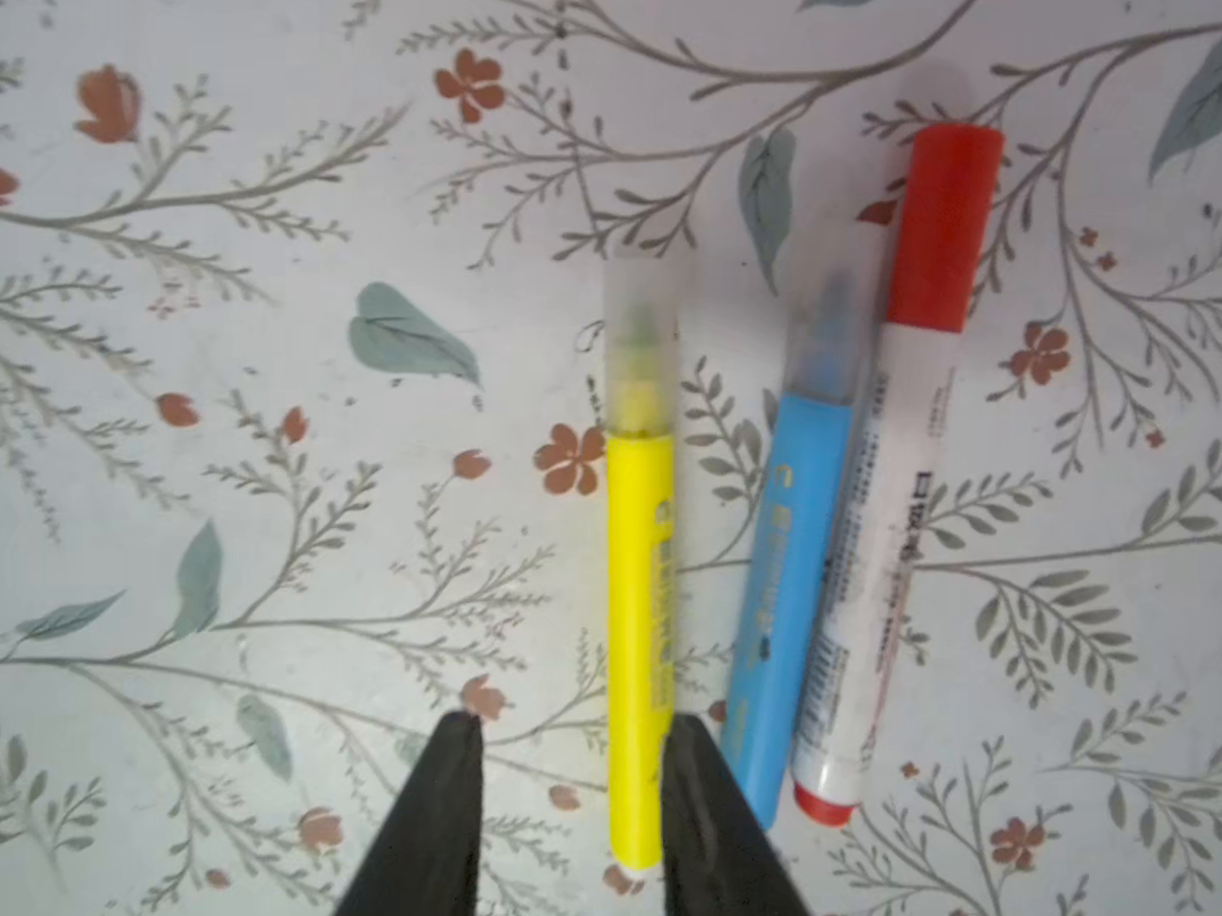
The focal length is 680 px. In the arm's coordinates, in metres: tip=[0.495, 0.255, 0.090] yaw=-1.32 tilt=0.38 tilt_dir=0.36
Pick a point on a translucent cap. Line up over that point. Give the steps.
Translucent cap: at (643, 337)
Where the gripper would land: (577, 566)
Gap right in the picture ≈ 0.015 m
Gap up in the picture ≈ 0.051 m
Picture right, in the arm's axes = (cos(yaw), sin(yaw)) = (cos(-1.32), sin(-1.32)) = (0.248, -0.969)
Picture up, in the arm's axes = (-sin(yaw), cos(yaw)) = (0.969, 0.248)
Move = gap right * picture right + gap up * picture up = 0.015 * (0.248, -0.969) + 0.051 * (0.969, 0.248) = (0.053, -0.002) m
Goal = tip + move = (0.495, 0.255) + (0.053, -0.002) = (0.548, 0.253) m
Length of the move = sqrt(0.053^2 + (-0.002)^2) = 0.053 m
Lined up to begin with (within 0.02 m)? 0.053 >= 0.02, so no
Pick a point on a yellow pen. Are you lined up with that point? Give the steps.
Yellow pen: at (636, 277)
Where the gripper would land: (577, 566)
Gap right in the picture ≈ 0.013 m
Gap up in the picture ≈ 0.064 m
Picture right, in the arm's axes = (cos(yaw), sin(yaw)) = (cos(-1.32), sin(-1.32)) = (0.248, -0.969)
Picture up, in the arm's axes = (-sin(yaw), cos(yaw)) = (0.969, 0.248)
Move = gap right * picture right + gap up * picture up = 0.013 * (0.248, -0.969) + 0.064 * (0.969, 0.248) = (0.065, 0.003) m
Goal = tip + move = (0.495, 0.255) + (0.065, 0.003) = (0.560, 0.258) m
Length of the move = sqrt(0.065^2 + 0.003^2) = 0.065 m
Lined up (within 0.02 m)? 0.065 >= 0.02, so no
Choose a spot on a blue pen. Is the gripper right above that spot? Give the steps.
Blue pen: at (833, 333)
Where the gripper would land: (577, 566)
Gap right in the picture ≈ 0.054 m
Gap up in the picture ≈ 0.052 m
Picture right, in the arm's axes = (cos(yaw), sin(yaw)) = (cos(-1.32), sin(-1.32)) = (0.248, -0.969)
Picture up, in the arm's axes = (-sin(yaw), cos(yaw)) = (0.969, 0.248)
Move = gap right * picture right + gap up * picture up = 0.054 * (0.248, -0.969) + 0.052 * (0.969, 0.248) = (0.064, -0.039) m
Goal = tip + move = (0.495, 0.255) + (0.064, -0.039) = (0.559, 0.216) m
Length of the move = sqrt(0.064^2 + (-0.039)^2) = 0.075 m
Lined up (within 0.02 m)? 0.075 >= 0.02, so no
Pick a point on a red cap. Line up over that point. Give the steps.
Red cap: at (955, 155)
Where the gripper would land: (577, 566)
Gap right in the picture ≈ 0.075 m
Gap up in the picture ≈ 0.085 m
Picture right, in the arm's axes = (cos(yaw), sin(yaw)) = (cos(-1.32), sin(-1.32)) = (0.248, -0.969)
Picture up, in the arm's axes = (-sin(yaw), cos(yaw)) = (0.969, 0.248)
Move = gap right * picture right + gap up * picture up = 0.075 * (0.248, -0.969) + 0.085 * (0.969, 0.248) = (0.101, -0.052) m
Goal = tip + move = (0.495, 0.255) + (0.101, -0.052) = (0.596, 0.203) m
Length of the move = sqrt(0.101^2 + (-0.052)^2) = 0.114 m
Lined up to begin with (within 0.02 m)? 0.114 >= 0.02, so no
